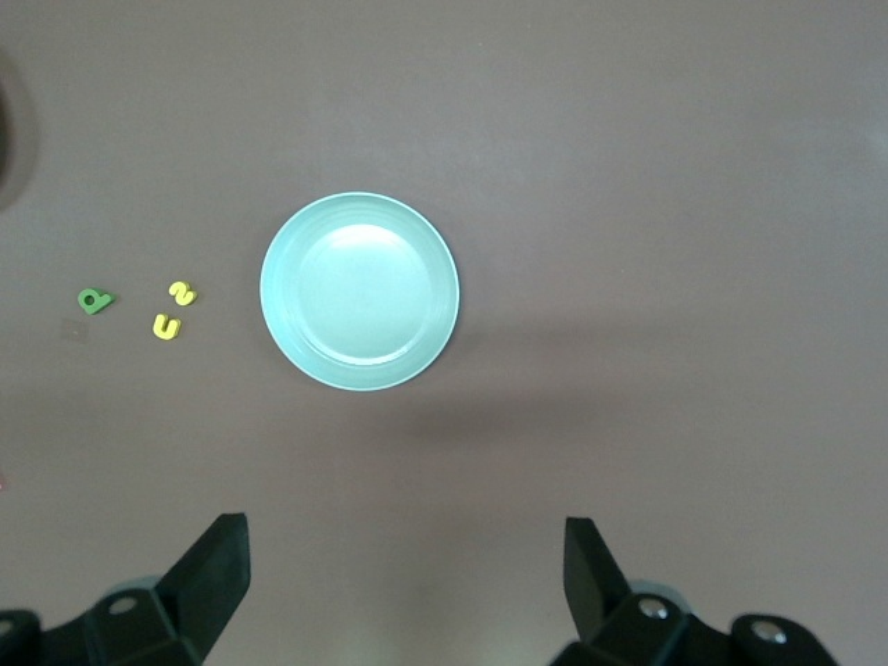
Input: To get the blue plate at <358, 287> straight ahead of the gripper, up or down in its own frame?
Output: Shift up.
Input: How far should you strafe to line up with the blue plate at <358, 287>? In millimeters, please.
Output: 77 mm left or so.
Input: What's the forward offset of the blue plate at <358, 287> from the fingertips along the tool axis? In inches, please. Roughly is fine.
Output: 16 in along the approach axis.
